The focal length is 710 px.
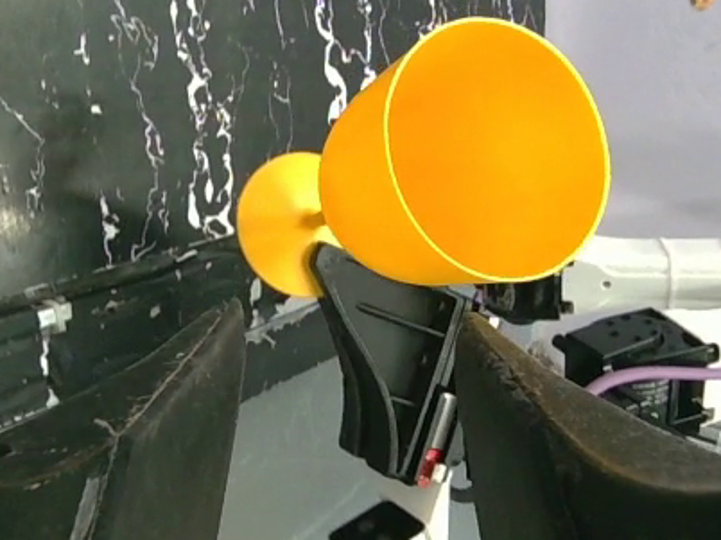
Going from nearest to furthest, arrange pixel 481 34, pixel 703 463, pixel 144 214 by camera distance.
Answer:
1. pixel 703 463
2. pixel 481 34
3. pixel 144 214

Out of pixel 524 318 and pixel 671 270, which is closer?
pixel 671 270

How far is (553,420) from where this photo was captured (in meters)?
0.09

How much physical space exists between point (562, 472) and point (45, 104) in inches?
15.05

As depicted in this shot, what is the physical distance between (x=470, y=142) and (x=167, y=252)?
264 mm

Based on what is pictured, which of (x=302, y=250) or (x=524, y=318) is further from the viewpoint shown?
(x=524, y=318)

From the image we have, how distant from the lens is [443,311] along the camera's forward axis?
0.37 meters

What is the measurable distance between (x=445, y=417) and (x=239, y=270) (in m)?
0.22

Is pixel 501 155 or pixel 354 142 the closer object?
pixel 354 142

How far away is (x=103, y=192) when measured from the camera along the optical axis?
0.42 metres

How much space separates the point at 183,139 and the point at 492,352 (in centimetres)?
38.3

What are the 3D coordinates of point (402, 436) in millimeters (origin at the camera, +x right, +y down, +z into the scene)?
(21, 84, 360)

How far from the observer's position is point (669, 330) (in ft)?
1.47

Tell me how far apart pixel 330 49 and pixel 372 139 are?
1.199 feet

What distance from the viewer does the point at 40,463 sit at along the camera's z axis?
0.221 ft

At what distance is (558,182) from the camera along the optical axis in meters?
0.24

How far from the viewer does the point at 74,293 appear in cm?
42.1

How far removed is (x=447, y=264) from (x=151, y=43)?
299 mm

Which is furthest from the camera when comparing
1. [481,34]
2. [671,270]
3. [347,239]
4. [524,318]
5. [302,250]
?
[524,318]

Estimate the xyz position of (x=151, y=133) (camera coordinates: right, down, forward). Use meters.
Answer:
(-0.131, -0.086, 0.437)

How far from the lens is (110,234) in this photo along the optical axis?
0.43 meters

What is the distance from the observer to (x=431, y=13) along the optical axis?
640 mm

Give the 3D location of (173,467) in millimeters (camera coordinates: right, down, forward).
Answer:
(-26, 27, 97)
